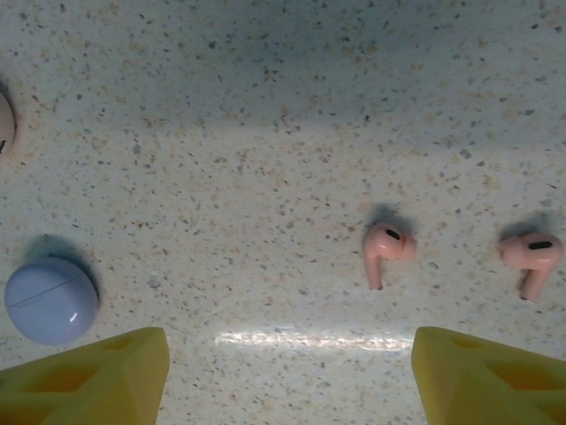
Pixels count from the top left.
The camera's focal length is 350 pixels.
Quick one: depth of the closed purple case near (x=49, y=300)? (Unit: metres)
Approximately 0.178 m.
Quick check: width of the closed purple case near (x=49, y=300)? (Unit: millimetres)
46 mm or so.
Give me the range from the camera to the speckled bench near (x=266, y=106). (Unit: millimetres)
About 158 mm from the camera.
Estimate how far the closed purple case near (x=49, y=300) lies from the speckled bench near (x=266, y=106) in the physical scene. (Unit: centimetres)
~14.8 cm
